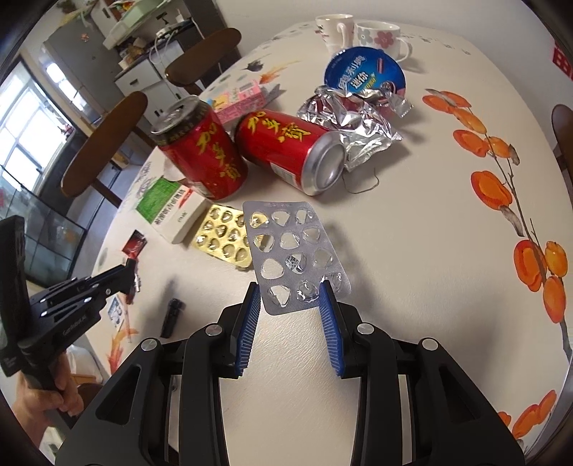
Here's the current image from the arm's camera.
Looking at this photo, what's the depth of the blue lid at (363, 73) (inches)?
Roughly 7.7 inches

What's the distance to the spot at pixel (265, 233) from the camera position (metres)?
Roughly 0.141 metres

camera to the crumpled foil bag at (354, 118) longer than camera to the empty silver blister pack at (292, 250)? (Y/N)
Y

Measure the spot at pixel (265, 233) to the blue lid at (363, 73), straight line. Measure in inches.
Roughly 8.7 inches

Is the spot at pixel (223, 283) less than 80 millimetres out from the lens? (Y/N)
N

